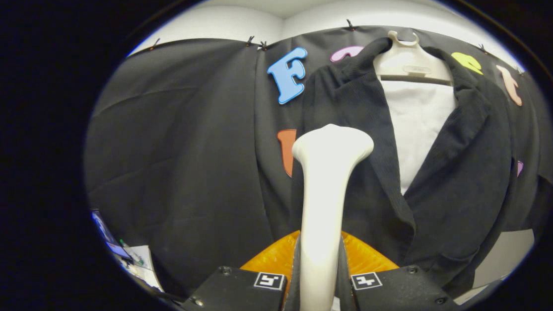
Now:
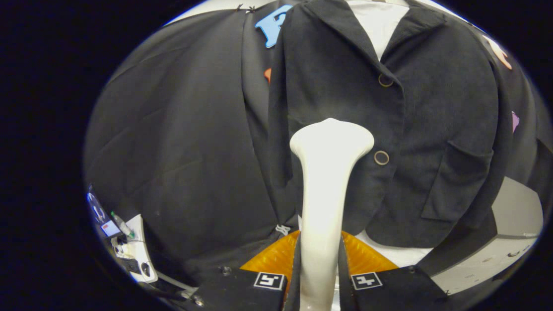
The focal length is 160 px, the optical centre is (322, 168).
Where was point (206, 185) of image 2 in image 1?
[217, 238]
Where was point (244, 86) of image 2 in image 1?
[257, 145]
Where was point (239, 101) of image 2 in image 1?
[251, 161]
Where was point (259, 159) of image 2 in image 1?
[270, 218]
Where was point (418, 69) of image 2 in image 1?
[439, 204]
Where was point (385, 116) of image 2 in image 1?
[399, 242]
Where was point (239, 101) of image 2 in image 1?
[251, 162]
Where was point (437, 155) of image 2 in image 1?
[433, 264]
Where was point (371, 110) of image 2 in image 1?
[388, 238]
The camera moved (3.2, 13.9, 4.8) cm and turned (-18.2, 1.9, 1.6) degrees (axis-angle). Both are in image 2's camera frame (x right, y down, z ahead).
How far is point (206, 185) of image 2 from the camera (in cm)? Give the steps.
Same point in image 1: (217, 238)
Lens distortion: too large to triangulate
Depth by eye ~ 71.5 cm
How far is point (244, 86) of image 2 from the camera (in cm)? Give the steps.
Same point in image 1: (257, 145)
Lens distortion: too large to triangulate
Depth by eye ~ 71.8 cm
